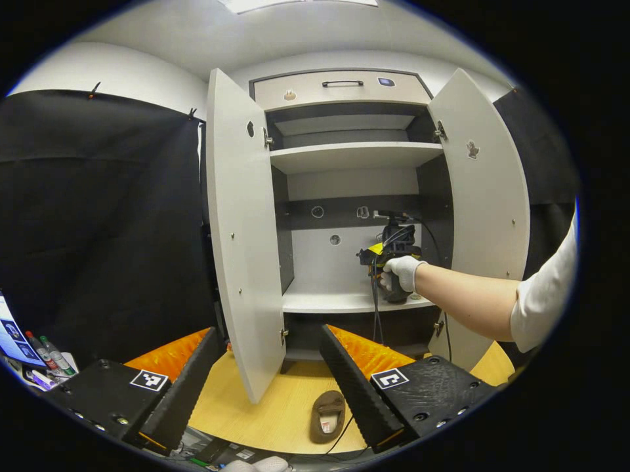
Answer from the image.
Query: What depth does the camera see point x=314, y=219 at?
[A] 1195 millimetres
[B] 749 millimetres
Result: B
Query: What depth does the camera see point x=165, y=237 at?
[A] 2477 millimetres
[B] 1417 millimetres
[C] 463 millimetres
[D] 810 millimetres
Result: D
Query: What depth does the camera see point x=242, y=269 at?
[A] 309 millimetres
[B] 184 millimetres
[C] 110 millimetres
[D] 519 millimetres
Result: A
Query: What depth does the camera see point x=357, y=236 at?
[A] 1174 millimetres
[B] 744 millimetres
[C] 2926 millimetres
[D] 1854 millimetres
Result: B
